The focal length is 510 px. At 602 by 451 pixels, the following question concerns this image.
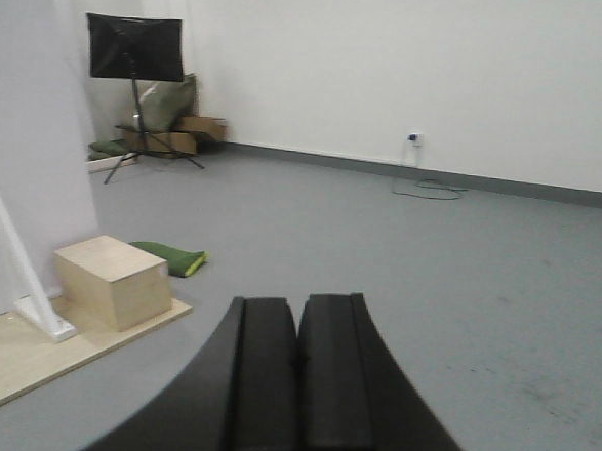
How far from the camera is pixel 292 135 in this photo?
4332mm

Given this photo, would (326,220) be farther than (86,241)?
Yes

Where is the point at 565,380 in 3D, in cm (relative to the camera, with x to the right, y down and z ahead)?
(77.0, 45.2, 152.1)

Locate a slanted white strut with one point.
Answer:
(15, 267)

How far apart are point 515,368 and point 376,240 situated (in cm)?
107.2

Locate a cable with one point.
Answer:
(438, 198)

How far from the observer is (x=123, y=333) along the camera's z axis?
6.043 feet

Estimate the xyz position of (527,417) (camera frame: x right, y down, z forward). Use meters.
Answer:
(0.601, 0.509, 1.388)

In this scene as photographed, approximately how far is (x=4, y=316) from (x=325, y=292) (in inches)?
49.79

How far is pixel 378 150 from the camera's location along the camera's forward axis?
3805mm

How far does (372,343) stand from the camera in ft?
0.362

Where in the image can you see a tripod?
(134, 48)

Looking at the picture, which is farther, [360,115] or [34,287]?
[360,115]

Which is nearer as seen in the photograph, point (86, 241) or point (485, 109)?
point (86, 241)

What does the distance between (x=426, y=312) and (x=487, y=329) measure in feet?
0.722

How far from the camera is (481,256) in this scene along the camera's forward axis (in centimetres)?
231.1

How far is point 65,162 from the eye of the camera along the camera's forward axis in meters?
2.110

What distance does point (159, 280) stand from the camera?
1.938m

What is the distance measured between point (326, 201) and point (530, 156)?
1277 mm

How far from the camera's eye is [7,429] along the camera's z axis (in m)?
1.432
